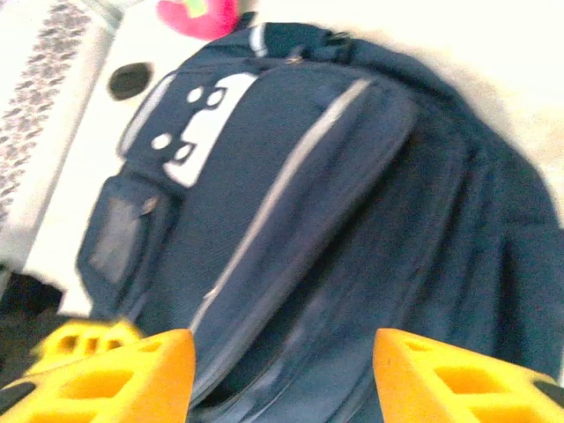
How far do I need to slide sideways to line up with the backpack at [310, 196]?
Right 0.6 inches.
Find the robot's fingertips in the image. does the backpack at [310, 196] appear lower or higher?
Higher.
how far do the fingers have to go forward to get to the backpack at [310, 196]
About 4.5 inches.
